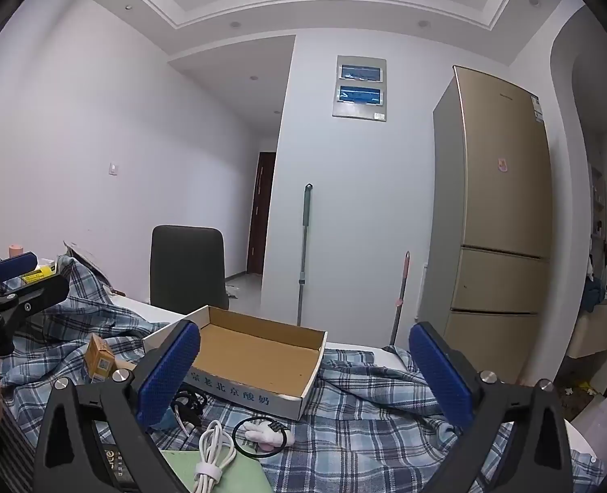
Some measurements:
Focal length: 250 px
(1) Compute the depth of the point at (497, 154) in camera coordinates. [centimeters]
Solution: 73.3 cm
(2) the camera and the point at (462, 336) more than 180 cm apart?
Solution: no
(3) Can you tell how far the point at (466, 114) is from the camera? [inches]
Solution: 29.8 in
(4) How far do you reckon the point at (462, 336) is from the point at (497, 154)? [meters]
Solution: 0.761 m
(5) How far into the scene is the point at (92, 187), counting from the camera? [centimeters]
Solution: 127.7 cm
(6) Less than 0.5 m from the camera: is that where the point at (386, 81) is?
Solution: no
